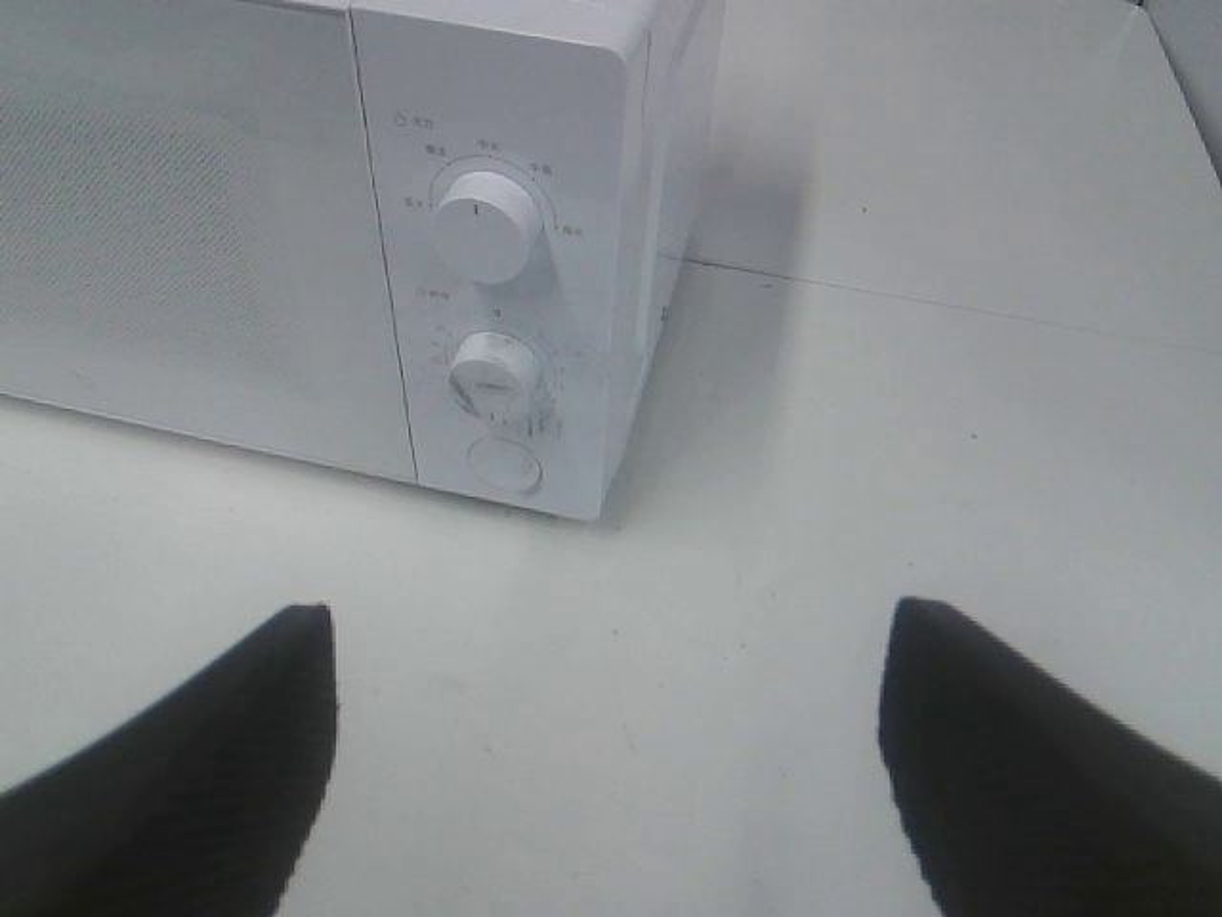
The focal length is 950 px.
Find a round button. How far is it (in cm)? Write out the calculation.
Location: (485, 220)
Edge pixels: (461, 276), (509, 180)
Apparent size = √((509 - 461)² + (276 - 180)²) = 107 px
Physical size ≈ 4.0 cm
Depth = focal length × physical size / apparent size = 950 × 4.0 / 107 = 35.5 cm
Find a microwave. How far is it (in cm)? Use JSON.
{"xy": [371, 237], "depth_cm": 37.0}
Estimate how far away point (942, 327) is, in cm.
60.3
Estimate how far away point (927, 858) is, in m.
0.11
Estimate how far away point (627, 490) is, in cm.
49.9
